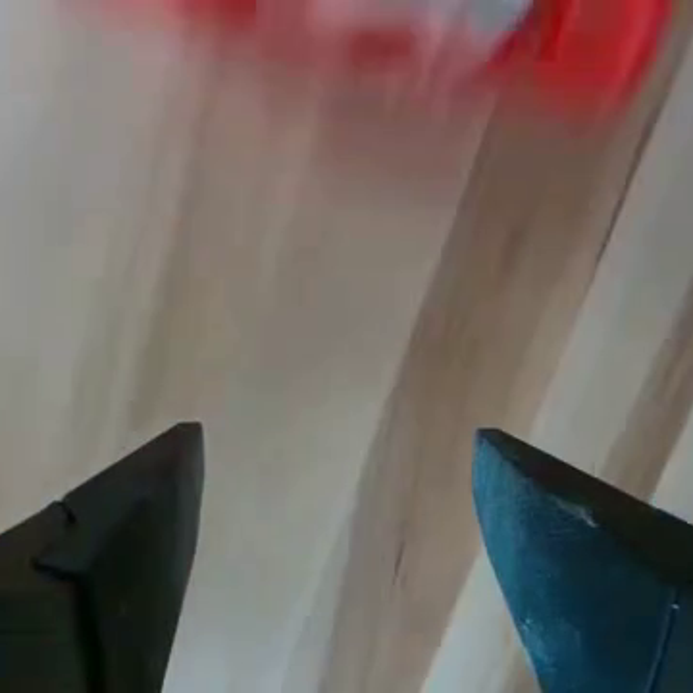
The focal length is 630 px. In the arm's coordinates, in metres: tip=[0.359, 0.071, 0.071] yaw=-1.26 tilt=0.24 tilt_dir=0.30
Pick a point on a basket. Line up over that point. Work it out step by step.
Basket: pixel (384, 35)
Going straight down, the gripper lands at: (328, 393)
Error right in the picture: about 0.014 m
Error up in the picture: about 0.094 m
Picture right, in the arm's axes = (cos(yaw), sin(yaw)) = (cos(-1.26), sin(-1.26)) = (0.306, -0.952)
Picture up, in the arm's axes = (-sin(yaw), cos(yaw)) = (0.952, 0.306)
Move = error right * picture right + error up * picture up = 0.014 * (0.306, -0.952) + 0.094 * (0.952, 0.306) = (0.094, 0.015) m
Goal = tip + move = (0.359, 0.071) + (0.094, 0.015) = (0.453, 0.086) m
Distance to move = sqrt(0.094^2 + 0.015^2) = 0.095 m
Lined up before the move (within 0.02 m)? 0.095 >= 0.02, so no
